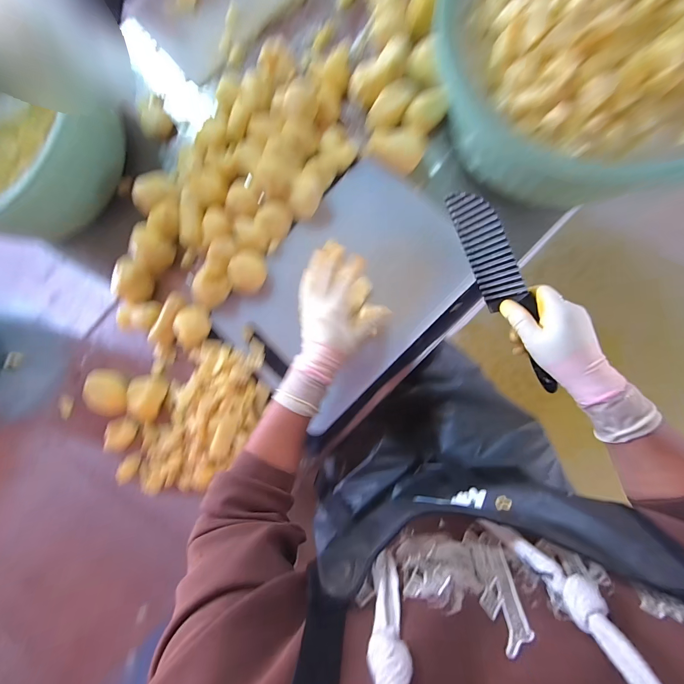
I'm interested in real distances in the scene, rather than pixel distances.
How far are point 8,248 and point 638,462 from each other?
98.7cm

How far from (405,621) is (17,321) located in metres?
0.784

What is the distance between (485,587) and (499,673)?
50 millimetres

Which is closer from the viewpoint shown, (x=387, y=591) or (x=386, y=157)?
(x=387, y=591)

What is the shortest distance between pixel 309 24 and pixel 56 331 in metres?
0.727

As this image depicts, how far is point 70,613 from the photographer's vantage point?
1.311 meters

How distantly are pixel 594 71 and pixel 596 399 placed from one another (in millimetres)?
348

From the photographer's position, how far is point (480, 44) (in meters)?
0.364

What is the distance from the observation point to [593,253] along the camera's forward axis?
805mm

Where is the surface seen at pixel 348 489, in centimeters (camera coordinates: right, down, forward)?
(1.0, 22.1, 47.0)

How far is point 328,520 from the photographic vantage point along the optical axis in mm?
455

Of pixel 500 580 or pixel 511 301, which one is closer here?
pixel 500 580

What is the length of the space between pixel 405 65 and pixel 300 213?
29.0 centimetres

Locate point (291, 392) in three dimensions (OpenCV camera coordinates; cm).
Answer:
(-6.3, 6.3, 39.0)

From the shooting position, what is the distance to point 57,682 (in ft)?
4.235

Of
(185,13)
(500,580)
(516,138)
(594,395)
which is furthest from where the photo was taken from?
(185,13)

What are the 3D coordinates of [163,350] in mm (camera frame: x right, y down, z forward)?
(-305, 15, 531)

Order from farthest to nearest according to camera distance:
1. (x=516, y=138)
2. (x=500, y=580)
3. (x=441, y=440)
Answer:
1. (x=441, y=440)
2. (x=516, y=138)
3. (x=500, y=580)

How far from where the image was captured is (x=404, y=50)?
0.494 m

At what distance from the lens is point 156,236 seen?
51.1cm

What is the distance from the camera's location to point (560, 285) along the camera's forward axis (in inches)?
33.85

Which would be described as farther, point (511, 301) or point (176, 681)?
point (511, 301)

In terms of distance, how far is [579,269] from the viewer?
2.724 ft
